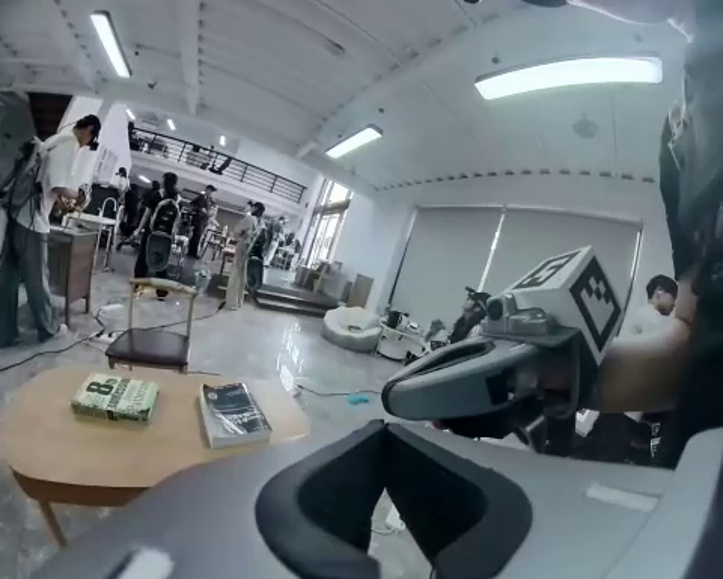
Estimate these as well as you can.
Depth comparison between the surface at (x=428, y=343) and the surface at (x=561, y=415): which is farther?

The surface at (x=428, y=343).

Depth comparison between the surface at (x=427, y=305) and the surface at (x=544, y=309): which is farther?

The surface at (x=427, y=305).

Depth comparison between the surface at (x=223, y=326) and the surface at (x=445, y=169): which is farther?

The surface at (x=445, y=169).

